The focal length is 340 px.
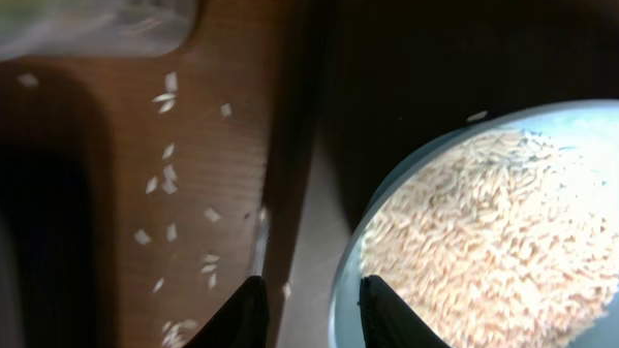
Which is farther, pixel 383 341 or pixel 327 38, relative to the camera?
pixel 327 38

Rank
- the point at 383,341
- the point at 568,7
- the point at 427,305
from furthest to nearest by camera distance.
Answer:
1. the point at 427,305
2. the point at 568,7
3. the point at 383,341

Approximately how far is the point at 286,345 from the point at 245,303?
9.4 cm

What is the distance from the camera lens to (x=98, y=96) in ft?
0.425

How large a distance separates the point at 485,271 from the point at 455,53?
0.087 meters

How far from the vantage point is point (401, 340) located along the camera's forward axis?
2.37 inches

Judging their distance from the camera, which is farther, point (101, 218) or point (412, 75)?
point (101, 218)

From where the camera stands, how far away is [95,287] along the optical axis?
154mm

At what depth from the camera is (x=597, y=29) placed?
0.358 feet

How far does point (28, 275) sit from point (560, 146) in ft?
0.634

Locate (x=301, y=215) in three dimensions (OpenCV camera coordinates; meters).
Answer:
(-0.003, 0.017, 0.135)

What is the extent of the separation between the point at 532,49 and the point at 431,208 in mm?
65

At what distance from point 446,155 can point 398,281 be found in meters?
0.055

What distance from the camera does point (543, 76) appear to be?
11.4cm

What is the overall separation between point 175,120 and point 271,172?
1.66 inches

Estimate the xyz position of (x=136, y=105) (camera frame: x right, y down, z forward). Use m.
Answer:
(-0.066, -0.026, 0.129)

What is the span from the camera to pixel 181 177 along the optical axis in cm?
13.6

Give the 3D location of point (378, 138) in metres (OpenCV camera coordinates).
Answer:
(0.026, -0.013, 0.125)

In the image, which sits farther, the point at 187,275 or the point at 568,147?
the point at 187,275

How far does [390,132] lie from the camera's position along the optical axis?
124mm

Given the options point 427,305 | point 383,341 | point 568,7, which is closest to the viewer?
point 383,341

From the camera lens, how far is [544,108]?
11.6cm

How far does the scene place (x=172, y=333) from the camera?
0.521 feet
